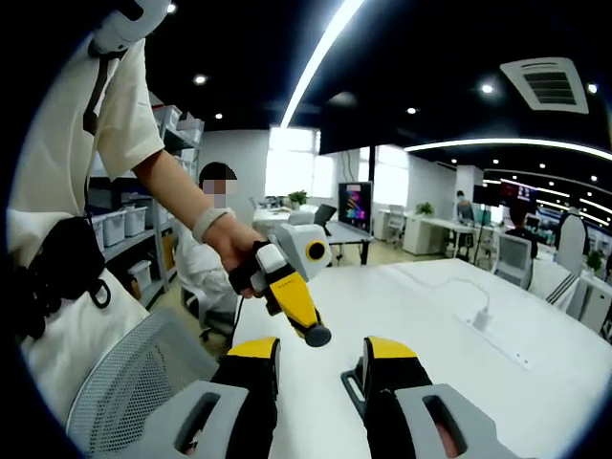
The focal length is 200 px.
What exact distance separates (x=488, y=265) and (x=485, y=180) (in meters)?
2.546

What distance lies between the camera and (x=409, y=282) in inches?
27.49

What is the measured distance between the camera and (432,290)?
2.067 feet

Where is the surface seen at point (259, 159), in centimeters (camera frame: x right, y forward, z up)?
(-126.2, 414.9, 187.9)

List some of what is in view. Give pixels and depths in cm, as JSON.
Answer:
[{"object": "dark rubber stopper", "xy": [317, 335], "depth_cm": 13.5}]

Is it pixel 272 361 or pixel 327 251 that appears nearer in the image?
pixel 272 361

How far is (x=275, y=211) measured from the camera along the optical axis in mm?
2719

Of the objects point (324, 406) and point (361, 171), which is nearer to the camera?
point (324, 406)

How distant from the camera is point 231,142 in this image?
12.846 feet

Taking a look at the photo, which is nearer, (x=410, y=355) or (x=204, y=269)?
(x=410, y=355)

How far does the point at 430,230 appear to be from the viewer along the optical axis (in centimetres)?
379.7

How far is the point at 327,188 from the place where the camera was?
15.300ft

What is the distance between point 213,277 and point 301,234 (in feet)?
2.709

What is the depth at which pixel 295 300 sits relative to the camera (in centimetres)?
14.6

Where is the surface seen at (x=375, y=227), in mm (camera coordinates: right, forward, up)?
(1460, 4847, 394)

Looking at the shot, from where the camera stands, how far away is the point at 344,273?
0.746 metres

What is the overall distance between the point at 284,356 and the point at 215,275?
2.348 feet

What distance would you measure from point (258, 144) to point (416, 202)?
4.306 metres
